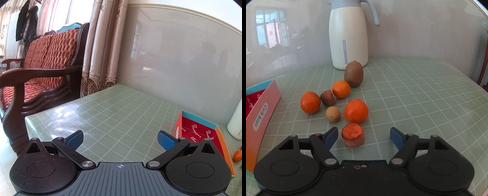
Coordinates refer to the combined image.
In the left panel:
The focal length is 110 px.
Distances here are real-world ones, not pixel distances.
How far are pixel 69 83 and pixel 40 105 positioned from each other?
236 millimetres

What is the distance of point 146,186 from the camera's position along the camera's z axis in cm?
4.2

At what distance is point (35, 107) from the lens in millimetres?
506

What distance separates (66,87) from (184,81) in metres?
0.722

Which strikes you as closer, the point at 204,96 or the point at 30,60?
the point at 204,96

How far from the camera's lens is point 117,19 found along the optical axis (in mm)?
508

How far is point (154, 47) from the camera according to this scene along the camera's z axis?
541mm

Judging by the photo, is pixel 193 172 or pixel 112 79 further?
pixel 112 79

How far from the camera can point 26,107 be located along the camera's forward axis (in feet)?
1.502

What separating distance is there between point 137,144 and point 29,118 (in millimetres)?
308

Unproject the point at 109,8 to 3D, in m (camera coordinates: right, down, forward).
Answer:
(-0.061, -0.534, 0.459)

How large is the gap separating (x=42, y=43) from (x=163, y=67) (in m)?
1.253

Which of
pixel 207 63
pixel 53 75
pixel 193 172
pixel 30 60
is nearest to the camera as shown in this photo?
pixel 193 172

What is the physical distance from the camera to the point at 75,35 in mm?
635

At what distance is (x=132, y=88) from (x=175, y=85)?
26.0cm

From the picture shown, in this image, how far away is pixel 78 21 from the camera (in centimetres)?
89.1

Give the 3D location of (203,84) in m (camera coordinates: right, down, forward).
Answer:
(0.421, -0.101, 0.459)

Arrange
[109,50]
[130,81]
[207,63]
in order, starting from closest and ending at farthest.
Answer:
[207,63] → [109,50] → [130,81]

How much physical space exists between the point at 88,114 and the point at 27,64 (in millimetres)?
1640

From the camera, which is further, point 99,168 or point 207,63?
point 207,63

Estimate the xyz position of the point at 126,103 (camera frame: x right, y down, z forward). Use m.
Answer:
(0.024, -0.001, 0.444)

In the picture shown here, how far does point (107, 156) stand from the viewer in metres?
0.212

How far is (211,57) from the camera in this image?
0.394 metres
